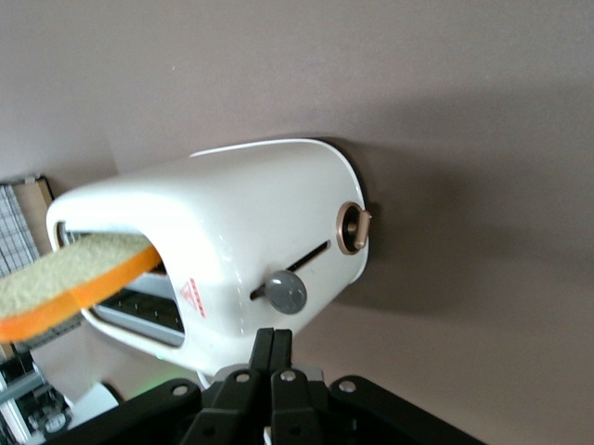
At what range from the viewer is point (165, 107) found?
1.314ft

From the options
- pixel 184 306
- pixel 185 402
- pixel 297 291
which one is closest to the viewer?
pixel 185 402

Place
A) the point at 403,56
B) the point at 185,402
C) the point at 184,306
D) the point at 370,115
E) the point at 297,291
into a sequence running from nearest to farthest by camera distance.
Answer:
the point at 185,402
the point at 297,291
the point at 184,306
the point at 403,56
the point at 370,115

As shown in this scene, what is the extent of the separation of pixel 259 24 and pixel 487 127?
201mm

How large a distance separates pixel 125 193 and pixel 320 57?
0.580 ft

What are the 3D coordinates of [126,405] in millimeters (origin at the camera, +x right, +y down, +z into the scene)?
(-48, 50, 97)

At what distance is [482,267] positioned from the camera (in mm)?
262

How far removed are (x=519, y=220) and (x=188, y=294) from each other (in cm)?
21.6

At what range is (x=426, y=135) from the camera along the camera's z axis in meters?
0.253

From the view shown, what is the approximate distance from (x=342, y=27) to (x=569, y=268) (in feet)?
0.748

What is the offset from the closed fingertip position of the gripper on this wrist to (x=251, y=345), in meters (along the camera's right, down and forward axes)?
(-0.018, 0.014, 0.042)

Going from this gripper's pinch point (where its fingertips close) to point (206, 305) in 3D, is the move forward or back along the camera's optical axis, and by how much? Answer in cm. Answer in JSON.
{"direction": "forward", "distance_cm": 3.5}

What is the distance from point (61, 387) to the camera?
44.40 inches

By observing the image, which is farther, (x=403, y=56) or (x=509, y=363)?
(x=509, y=363)

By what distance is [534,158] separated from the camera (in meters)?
0.222

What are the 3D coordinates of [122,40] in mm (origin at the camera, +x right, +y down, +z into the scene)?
(-204, -210, 405)

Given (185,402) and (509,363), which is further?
(509,363)

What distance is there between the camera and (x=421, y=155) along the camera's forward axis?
26.0cm

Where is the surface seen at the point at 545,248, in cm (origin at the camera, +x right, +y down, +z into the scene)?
(16.2, 1.7, 23.4)

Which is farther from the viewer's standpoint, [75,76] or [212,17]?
[75,76]

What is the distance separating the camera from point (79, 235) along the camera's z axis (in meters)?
0.284

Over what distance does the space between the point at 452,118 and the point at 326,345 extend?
25.7 centimetres

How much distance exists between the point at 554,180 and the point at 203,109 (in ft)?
1.019

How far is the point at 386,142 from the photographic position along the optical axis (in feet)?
0.891

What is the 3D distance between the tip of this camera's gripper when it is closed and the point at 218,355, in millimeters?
64

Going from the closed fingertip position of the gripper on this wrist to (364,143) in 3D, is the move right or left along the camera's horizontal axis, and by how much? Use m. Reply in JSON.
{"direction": "right", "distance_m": 0.060}

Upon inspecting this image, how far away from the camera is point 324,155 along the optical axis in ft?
0.886
